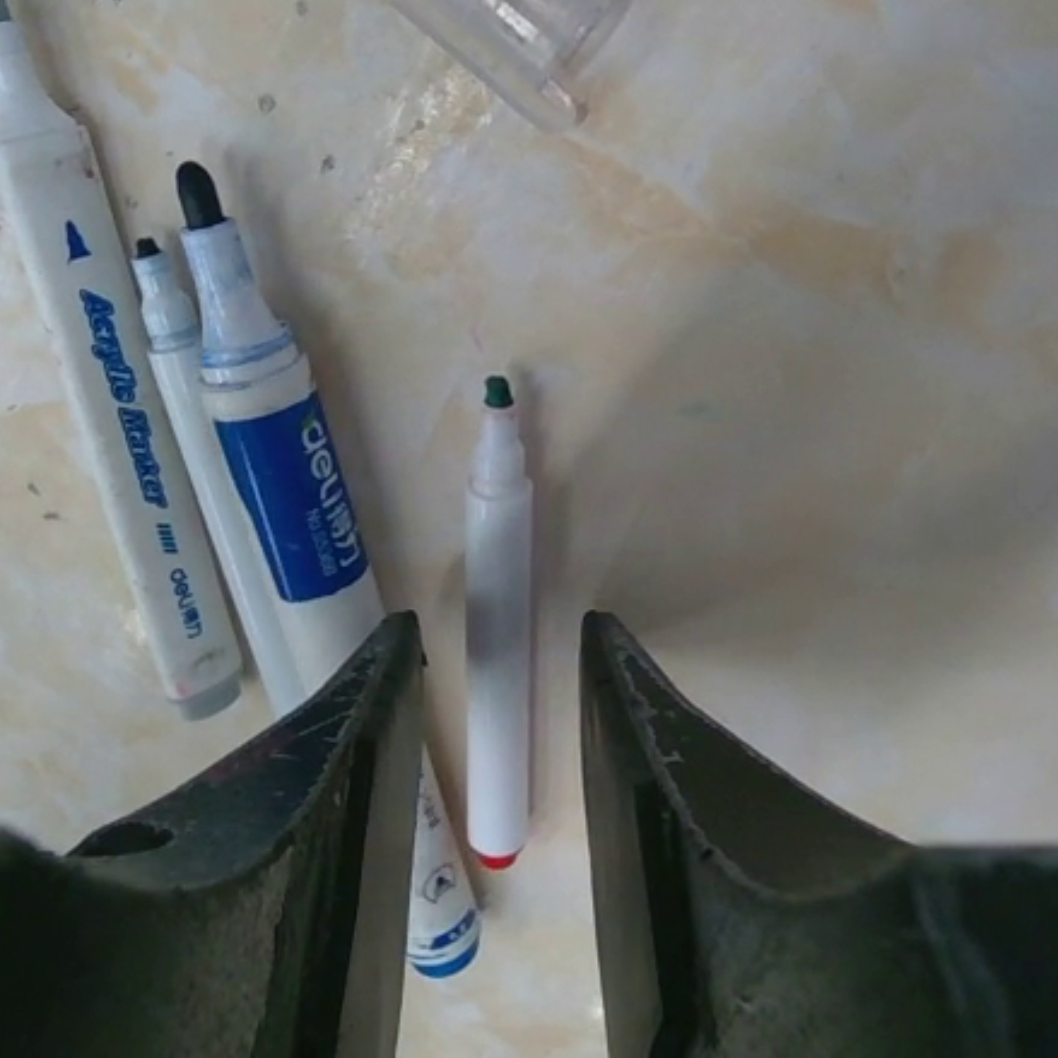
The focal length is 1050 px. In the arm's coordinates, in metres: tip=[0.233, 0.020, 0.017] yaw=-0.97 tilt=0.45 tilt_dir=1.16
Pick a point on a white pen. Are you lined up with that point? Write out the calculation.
White pen: pixel (497, 485)
Spot straight below the gripper: (505, 626)
Error right in the image ≈ -0.001 m
Error up in the image ≈ 0.024 m
Image right, in the arm's axes = (cos(yaw), sin(yaw)) = (cos(-0.97), sin(-0.97)) = (0.565, -0.825)
Image up, in the arm's axes = (-sin(yaw), cos(yaw)) = (0.825, 0.565)
Move = error right × image right + error up × image up = -0.001 × (0.565, -0.825) + 0.024 × (0.825, 0.565) = (0.019, 0.014) m
New position = tip + move = (0.233, 0.020) + (0.019, 0.014) = (0.252, 0.034) m
Length of the move = √(0.019² + 0.014²) = 0.024 m
Lined up (within 0.02 m)? 0.024 ≥ 0.02, so no
